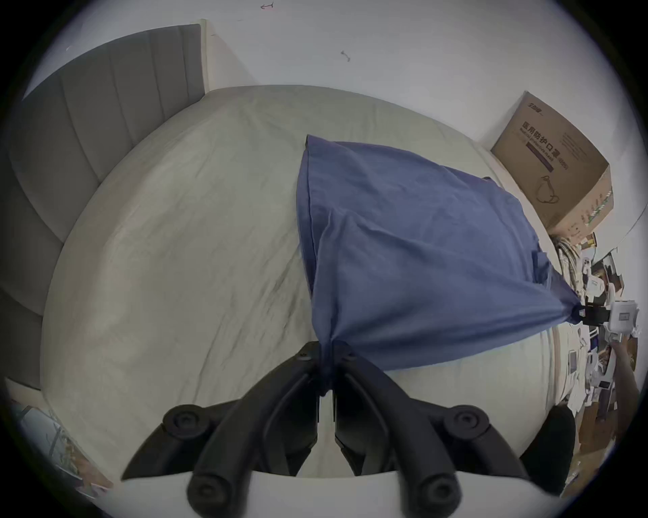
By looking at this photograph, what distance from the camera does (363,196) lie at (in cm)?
24.3

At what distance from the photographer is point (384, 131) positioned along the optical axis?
38.9 centimetres

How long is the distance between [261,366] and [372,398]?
0.115 m

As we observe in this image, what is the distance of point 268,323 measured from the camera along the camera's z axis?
156 mm

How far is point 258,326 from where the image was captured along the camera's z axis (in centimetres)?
15.4

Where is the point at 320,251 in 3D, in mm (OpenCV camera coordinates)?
(-4, -8, 191)

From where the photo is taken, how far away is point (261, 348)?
0.145 meters

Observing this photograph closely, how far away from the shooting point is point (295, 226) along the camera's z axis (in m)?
0.208

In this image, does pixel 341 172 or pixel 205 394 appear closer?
pixel 205 394

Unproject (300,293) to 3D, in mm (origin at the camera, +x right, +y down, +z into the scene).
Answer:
(-22, 31, 174)

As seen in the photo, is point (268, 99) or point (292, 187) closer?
point (292, 187)

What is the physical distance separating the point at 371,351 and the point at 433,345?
0.074 meters

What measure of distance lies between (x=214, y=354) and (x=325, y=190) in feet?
0.724

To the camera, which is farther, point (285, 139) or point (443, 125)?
point (443, 125)

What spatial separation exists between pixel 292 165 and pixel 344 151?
0.089 meters

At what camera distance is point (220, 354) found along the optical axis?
13.6 cm

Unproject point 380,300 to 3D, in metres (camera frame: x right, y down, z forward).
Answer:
(0.053, 0.038, 0.173)

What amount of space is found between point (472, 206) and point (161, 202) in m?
0.525

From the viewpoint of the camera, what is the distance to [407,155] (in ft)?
1.007

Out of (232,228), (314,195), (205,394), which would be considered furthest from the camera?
(314,195)

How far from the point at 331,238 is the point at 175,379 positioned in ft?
0.682

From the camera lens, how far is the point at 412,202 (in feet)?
0.838

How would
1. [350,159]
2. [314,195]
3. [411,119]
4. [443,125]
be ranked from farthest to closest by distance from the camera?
[443,125] > [411,119] > [350,159] > [314,195]
